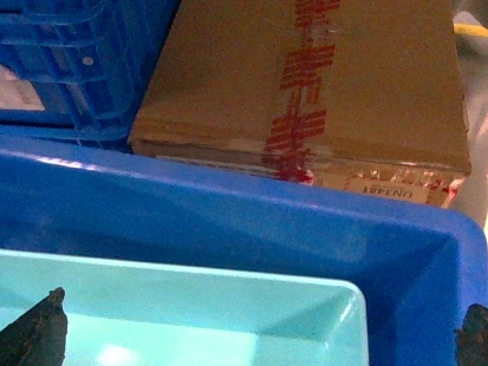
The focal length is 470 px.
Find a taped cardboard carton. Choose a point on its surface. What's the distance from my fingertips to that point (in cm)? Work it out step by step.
Where the fingertips would meet: pixel (261, 311), depth: about 10.1 cm
Taped cardboard carton: pixel (319, 43), depth: about 62.6 cm
Ahead = object depth - fingertip depth = 62.6 - 10.1 = 52.5 cm
Right of the fingertips: about 12.4 cm
Down from the fingertips: about -23.8 cm
Total distance = sqrt(ahead^2 + right^2 + down^2) = sqrt(52.5^2 + 12.4^2 + (-23.8)^2) = 59.0 cm
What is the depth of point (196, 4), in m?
0.678
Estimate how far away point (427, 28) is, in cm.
63.7
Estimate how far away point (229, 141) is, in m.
0.528
